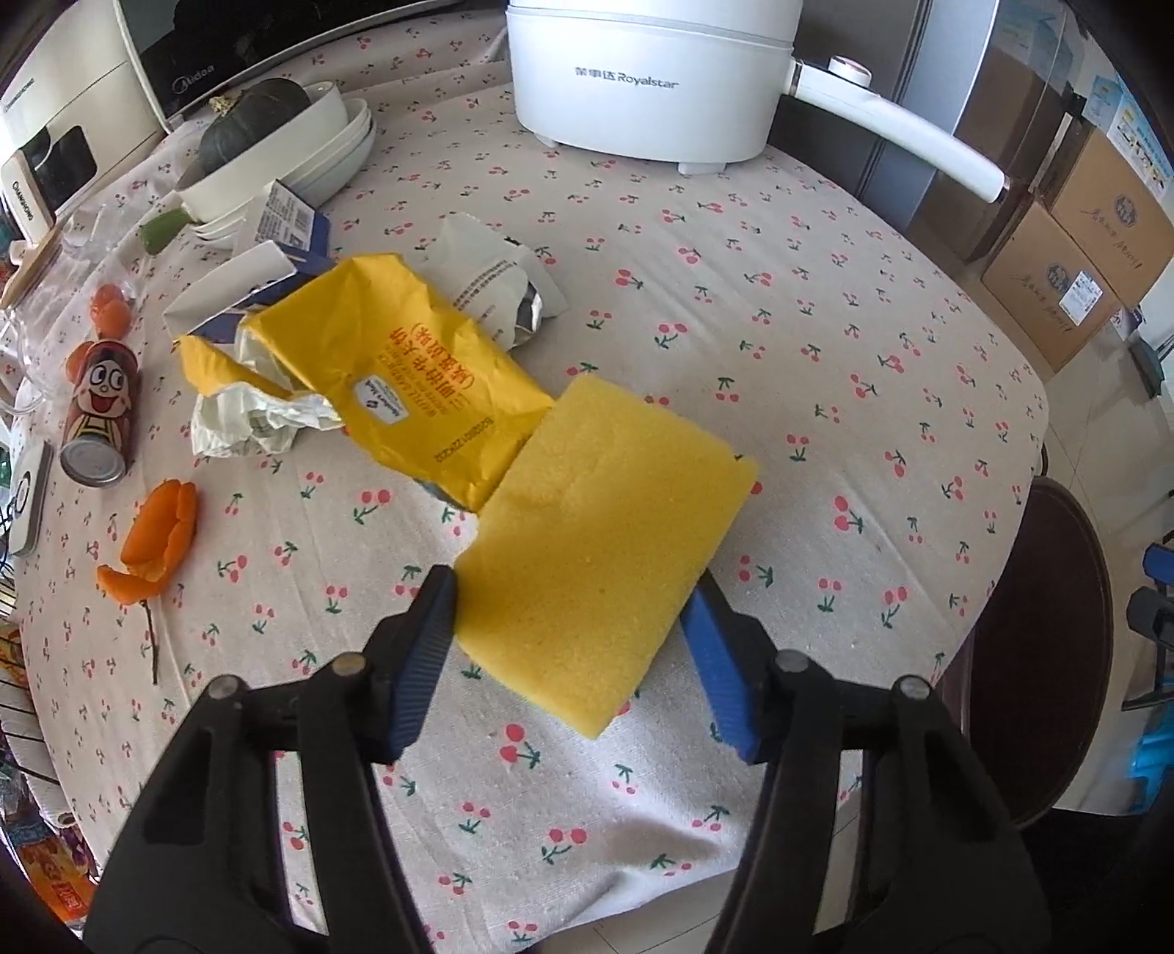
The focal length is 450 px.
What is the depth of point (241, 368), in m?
0.125
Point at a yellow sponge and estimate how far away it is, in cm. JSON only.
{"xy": [609, 514], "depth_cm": 11.6}
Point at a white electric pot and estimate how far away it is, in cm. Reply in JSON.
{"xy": [674, 81], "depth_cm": 20.0}
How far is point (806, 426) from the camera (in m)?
0.172
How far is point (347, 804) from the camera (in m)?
0.043
